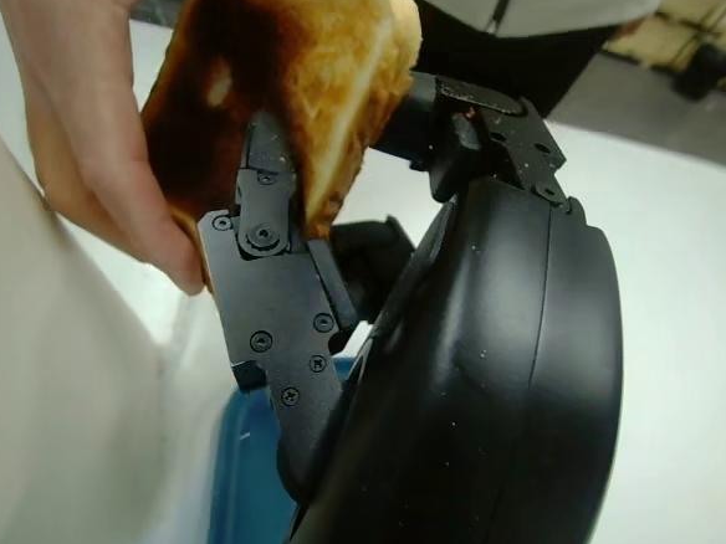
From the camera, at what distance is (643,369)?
260 millimetres

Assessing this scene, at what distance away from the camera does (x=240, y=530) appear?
156 millimetres

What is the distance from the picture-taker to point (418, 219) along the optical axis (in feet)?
0.977

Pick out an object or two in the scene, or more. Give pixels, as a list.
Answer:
- toast [296,72]

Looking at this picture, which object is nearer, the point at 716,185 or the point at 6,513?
the point at 6,513

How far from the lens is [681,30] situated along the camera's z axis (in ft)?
6.365

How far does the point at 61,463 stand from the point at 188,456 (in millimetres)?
81

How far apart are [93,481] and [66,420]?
0.030m

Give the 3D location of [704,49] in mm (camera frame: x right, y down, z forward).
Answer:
(1839, -1202, 1955)

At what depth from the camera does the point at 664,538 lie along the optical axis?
0.202 m

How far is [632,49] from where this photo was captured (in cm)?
202.6

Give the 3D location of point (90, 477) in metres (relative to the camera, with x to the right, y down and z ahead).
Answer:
(-0.087, 0.065, 0.116)

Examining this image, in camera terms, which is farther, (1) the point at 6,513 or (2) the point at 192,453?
(2) the point at 192,453

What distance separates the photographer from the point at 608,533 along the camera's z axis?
197 millimetres

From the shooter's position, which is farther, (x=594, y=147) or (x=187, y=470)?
(x=594, y=147)

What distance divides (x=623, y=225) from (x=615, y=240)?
25mm

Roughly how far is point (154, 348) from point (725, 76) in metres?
2.948

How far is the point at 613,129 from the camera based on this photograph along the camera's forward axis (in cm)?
172.8
